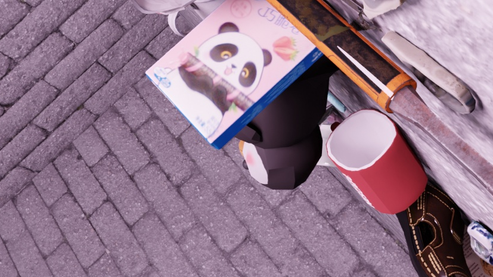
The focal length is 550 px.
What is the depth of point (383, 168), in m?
0.612
